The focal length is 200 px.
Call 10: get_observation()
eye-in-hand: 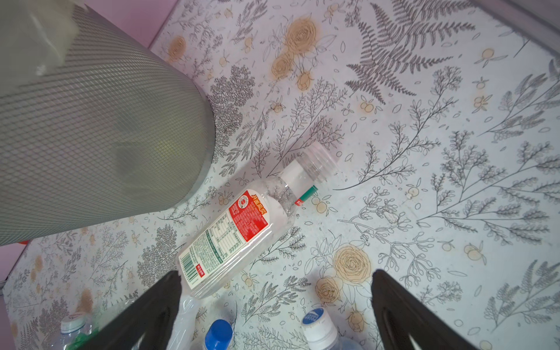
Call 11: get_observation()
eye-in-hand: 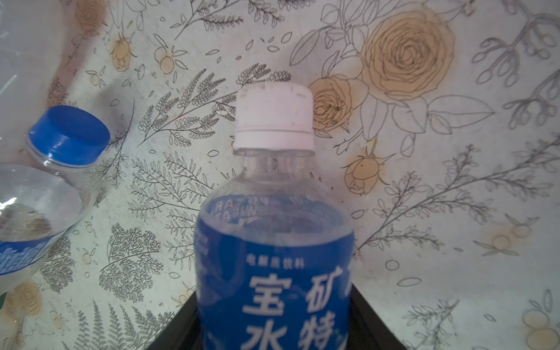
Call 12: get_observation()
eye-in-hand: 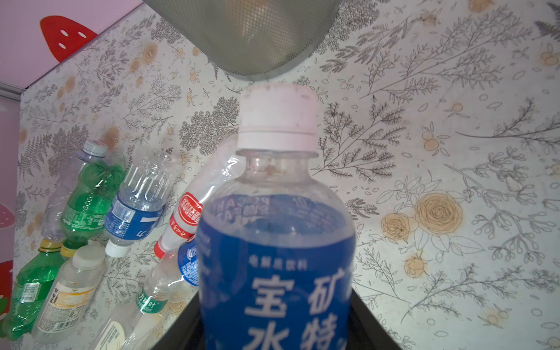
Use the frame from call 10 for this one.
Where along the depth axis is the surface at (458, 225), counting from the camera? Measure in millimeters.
The distance between the lens and the surface at (458, 225) is 184 millimetres.

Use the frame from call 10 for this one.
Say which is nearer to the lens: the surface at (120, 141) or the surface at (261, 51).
Between the surface at (120, 141) and the surface at (261, 51), the one that comes first in depth is the surface at (120, 141).

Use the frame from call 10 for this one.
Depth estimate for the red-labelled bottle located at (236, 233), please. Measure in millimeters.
As far as I can tell, the red-labelled bottle located at (236, 233) is 200 millimetres from the camera.

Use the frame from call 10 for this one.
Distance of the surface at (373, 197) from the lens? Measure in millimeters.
The camera sees the surface at (373, 197) at a depth of 213 millimetres.

